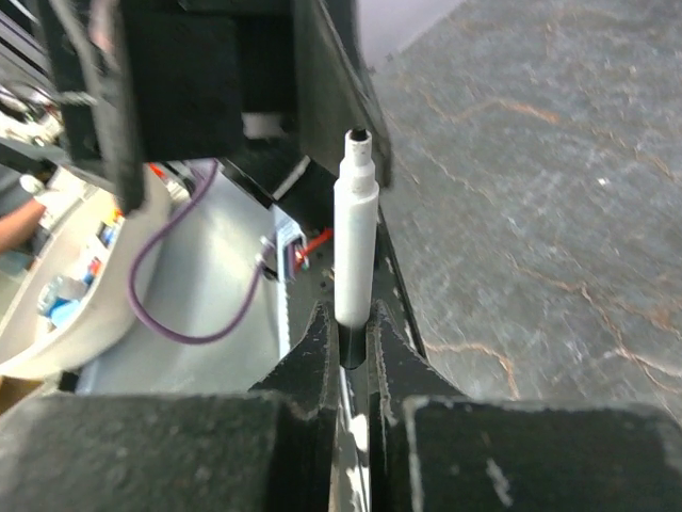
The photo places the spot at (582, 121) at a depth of thirty-four centimetres.
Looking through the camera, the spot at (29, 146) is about one hundred seventeen centimetres away.
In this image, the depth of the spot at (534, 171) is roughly thirty-five centimetres.
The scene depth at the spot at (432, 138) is forty-five centimetres.
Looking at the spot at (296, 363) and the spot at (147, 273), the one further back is the spot at (147, 273).
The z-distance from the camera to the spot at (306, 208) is forty-four centimetres.
